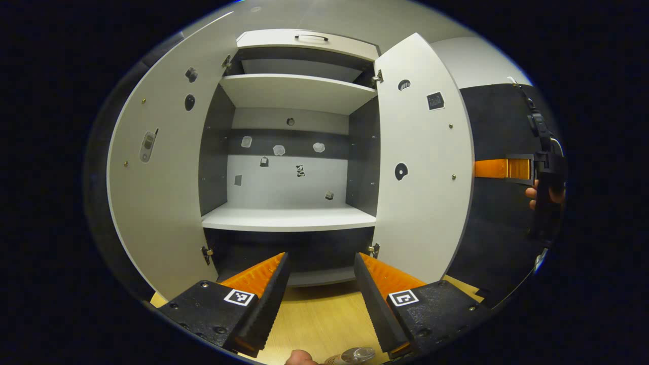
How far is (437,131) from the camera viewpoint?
0.214m

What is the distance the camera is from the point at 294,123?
0.589 m

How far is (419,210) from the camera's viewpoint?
10.13 inches

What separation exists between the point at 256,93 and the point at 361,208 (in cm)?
56.7

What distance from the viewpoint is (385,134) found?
37.4cm

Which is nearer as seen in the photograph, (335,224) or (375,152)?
(335,224)

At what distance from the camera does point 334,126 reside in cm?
63.0

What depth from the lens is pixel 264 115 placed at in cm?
55.7

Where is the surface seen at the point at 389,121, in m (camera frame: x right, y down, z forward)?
(0.165, -0.182, 0.354)

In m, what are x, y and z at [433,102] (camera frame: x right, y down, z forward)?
(0.204, -0.174, 0.209)

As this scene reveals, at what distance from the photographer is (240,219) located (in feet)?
1.142

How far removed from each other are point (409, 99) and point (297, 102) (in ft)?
1.305

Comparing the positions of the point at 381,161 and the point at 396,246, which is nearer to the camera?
the point at 396,246

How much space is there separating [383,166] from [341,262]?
349 mm

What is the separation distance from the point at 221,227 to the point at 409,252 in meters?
0.395

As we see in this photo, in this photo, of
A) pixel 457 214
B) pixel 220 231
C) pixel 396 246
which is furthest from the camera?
pixel 220 231

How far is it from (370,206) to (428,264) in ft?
0.891

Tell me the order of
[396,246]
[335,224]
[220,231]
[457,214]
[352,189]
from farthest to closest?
[352,189] → [220,231] → [335,224] → [396,246] → [457,214]

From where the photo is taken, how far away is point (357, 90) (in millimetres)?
406

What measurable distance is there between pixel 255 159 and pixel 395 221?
520 millimetres

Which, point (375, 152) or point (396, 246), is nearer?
point (396, 246)

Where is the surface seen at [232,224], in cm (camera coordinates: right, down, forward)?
(-19.5, 9.5, 30.3)

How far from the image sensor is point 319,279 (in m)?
0.365
